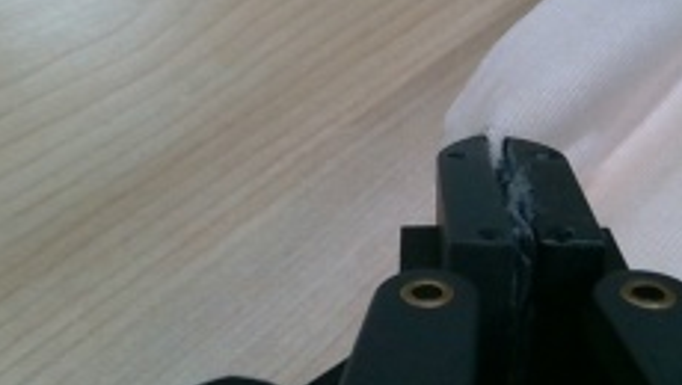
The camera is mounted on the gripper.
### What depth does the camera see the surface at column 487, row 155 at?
Approximately 0.115 m

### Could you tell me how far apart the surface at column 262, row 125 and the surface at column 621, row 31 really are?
Approximately 0.096 m

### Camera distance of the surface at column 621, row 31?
Approximately 0.154 m

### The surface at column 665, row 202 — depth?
Approximately 0.146 m

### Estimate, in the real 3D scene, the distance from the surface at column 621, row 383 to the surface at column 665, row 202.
Approximately 0.098 m

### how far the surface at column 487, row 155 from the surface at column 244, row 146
Approximately 0.077 m

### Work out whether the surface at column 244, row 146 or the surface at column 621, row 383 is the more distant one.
The surface at column 244, row 146

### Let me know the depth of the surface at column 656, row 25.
Approximately 0.156 m

